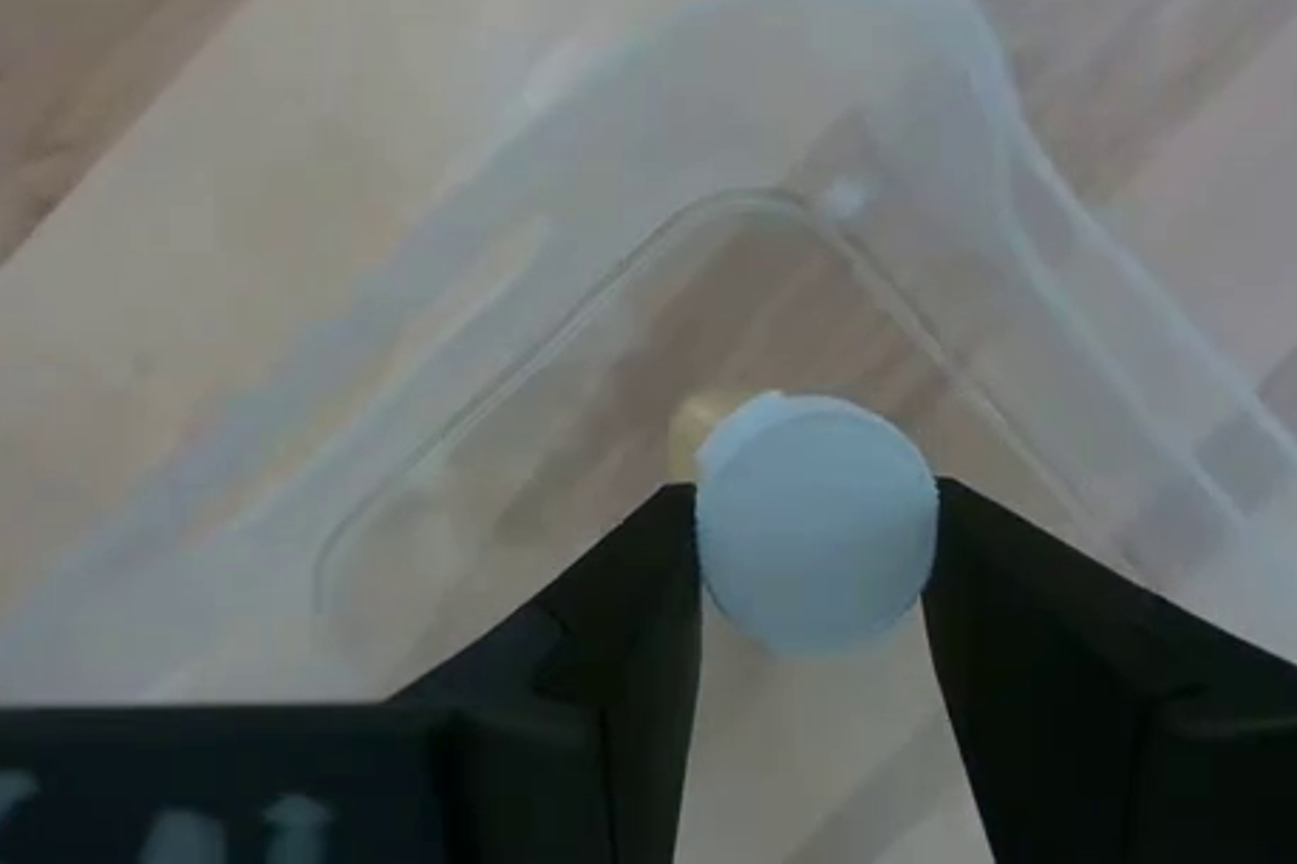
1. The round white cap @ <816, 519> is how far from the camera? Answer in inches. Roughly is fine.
4in
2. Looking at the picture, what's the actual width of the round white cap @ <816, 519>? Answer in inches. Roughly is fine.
1in
